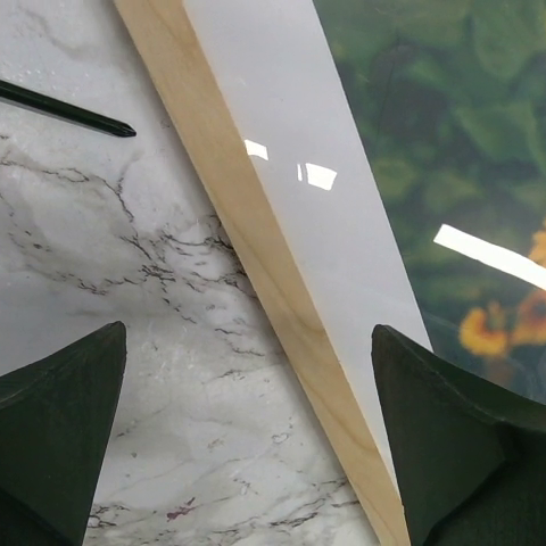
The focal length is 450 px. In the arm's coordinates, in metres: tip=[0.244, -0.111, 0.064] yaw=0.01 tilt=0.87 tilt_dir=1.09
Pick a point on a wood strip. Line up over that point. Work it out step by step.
Wood strip: pixel (159, 27)
Where the gripper would land: (193, 307)
Error right in the picture: about -0.015 m
Error up in the picture: about 0.109 m
Picture right, in the arm's axes = (cos(yaw), sin(yaw)) = (cos(0.01), sin(0.01)) = (1.000, 0.010)
Picture up, in the arm's axes = (-sin(yaw), cos(yaw)) = (-0.010, 1.000)
Move = error right * picture right + error up * picture up = -0.015 * (1.000, 0.010) + 0.109 * (-0.010, 1.000) = (-0.016, 0.109) m
Target = tip + move = (0.244, -0.111) + (-0.016, 0.109) = (0.228, -0.002) m
Distance to move = sqrt((-0.016)^2 + 0.109^2) = 0.110 m
Lined up already (within 0.02 m)? 0.110 >= 0.02, so no
